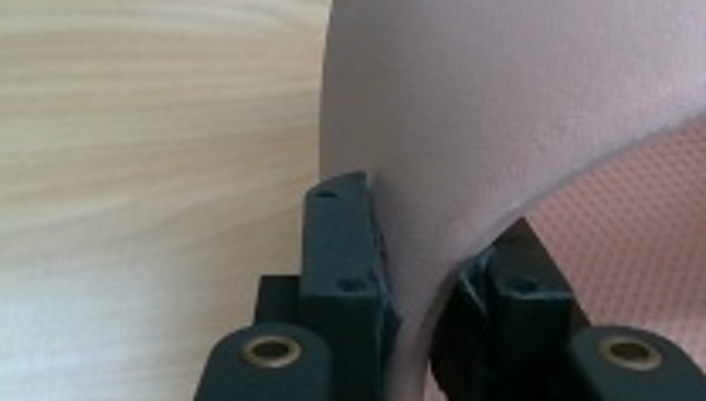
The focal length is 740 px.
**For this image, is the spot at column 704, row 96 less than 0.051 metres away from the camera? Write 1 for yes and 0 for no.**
0

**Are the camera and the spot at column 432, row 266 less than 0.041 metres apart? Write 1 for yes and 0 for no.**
0

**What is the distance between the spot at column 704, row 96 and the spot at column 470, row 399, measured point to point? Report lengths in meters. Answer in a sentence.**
distance from the spot at column 704, row 96 to the spot at column 470, row 399 is roughly 0.041 metres

